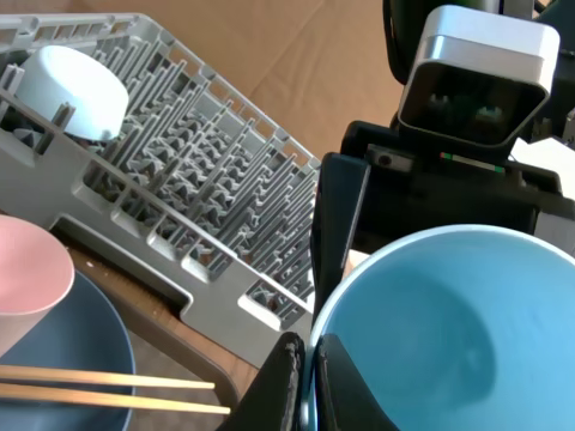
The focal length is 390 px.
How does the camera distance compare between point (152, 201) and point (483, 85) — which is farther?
point (152, 201)

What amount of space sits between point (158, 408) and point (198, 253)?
15.4 centimetres

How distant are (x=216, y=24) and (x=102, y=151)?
0.485m

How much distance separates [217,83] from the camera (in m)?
0.781

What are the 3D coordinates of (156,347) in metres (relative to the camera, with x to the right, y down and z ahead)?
(-0.124, 0.125, 0.373)

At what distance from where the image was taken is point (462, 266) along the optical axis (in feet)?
0.366

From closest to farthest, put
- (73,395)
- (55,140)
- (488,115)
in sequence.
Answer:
(488,115) → (73,395) → (55,140)

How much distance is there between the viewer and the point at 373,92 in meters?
0.855

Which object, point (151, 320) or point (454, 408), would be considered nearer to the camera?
point (454, 408)

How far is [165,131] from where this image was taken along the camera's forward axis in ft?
2.126

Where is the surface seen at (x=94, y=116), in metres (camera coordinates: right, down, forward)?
(-0.208, -0.106, 0.427)

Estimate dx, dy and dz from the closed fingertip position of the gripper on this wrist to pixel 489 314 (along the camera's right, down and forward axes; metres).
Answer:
(0.059, -0.003, 0.022)

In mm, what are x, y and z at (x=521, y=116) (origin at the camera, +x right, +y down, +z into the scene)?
(80, -34, 129)

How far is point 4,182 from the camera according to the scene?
0.355m

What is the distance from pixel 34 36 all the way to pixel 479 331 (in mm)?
540

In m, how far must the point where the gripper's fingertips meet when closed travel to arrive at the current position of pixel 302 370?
0.013

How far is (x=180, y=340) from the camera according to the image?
384mm

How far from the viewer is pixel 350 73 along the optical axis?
84.3 centimetres

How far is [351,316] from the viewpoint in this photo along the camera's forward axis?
0.404ft

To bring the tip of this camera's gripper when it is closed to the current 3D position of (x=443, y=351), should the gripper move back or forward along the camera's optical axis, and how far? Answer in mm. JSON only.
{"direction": "forward", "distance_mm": 29}

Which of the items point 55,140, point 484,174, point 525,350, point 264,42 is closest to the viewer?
point 525,350

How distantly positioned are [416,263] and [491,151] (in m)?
0.081

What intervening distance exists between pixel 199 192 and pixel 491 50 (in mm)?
494

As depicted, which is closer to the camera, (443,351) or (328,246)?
(443,351)

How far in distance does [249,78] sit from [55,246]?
0.687 metres

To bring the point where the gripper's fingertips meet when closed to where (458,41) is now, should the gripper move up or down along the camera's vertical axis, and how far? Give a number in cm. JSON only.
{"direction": "up", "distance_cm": 8.9}

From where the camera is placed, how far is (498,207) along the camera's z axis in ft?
0.534
